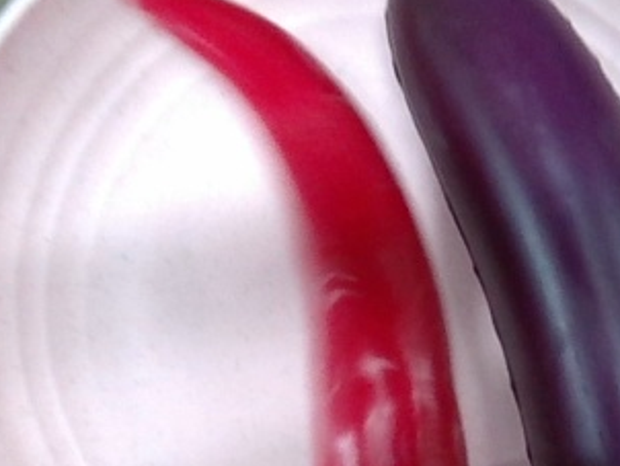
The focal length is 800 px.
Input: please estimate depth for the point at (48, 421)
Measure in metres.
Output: 0.191
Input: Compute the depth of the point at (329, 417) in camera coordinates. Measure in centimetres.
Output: 15.1
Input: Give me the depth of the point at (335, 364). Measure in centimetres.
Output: 15.3
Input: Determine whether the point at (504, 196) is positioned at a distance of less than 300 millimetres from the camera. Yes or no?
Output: yes
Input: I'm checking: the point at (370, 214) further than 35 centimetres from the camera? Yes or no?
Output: no
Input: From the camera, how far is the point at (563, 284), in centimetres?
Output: 13.4
